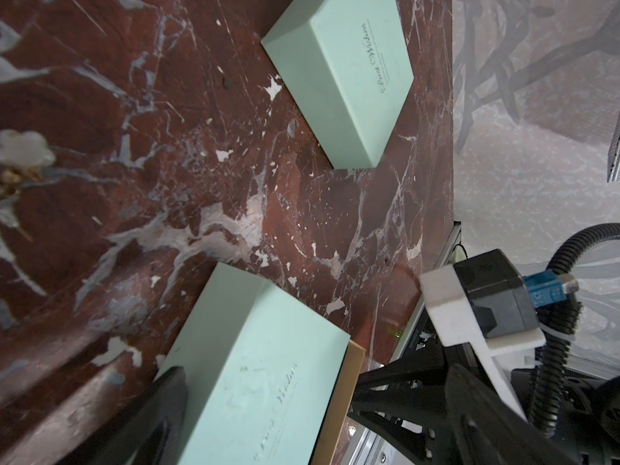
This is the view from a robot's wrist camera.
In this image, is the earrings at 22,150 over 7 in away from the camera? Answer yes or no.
no
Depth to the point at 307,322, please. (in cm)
13.1
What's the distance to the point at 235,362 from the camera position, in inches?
3.9
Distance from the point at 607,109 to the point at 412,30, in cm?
34.3
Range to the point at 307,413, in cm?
13.5
